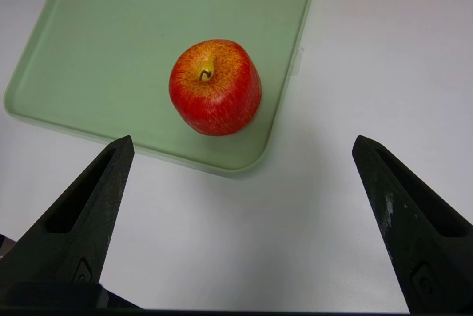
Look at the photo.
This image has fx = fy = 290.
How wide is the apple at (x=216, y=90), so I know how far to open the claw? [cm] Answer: Approximately 7.1 centimeters.
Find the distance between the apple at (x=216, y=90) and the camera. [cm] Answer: It's roughly 21.8 centimeters from the lens.
